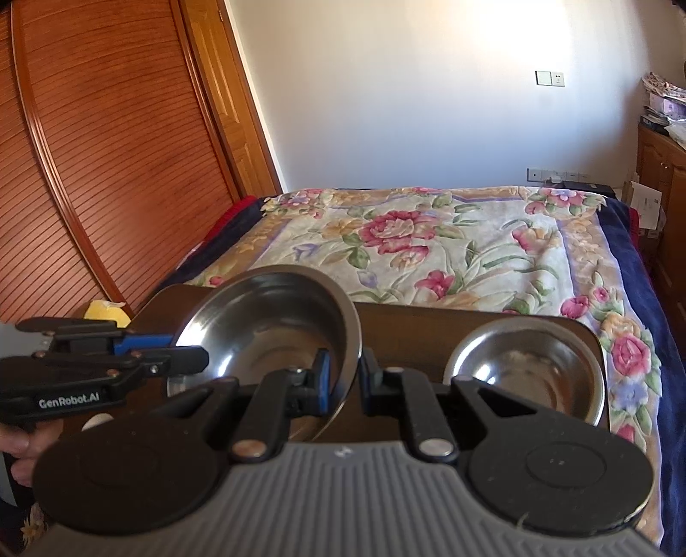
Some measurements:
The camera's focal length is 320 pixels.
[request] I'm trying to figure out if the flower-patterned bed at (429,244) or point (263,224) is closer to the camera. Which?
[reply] flower-patterned bed at (429,244)
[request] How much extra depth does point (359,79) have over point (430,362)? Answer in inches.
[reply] 54.4
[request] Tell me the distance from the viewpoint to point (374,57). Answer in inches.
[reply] 60.7
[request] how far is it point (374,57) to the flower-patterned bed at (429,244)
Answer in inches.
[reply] 53.8
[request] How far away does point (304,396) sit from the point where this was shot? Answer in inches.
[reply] 3.7
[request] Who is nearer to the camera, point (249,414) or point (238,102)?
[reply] point (249,414)
